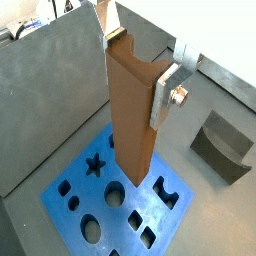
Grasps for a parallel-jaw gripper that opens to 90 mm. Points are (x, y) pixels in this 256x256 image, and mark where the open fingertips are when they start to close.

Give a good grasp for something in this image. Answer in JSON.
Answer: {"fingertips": [[224, 149], [236, 186]]}

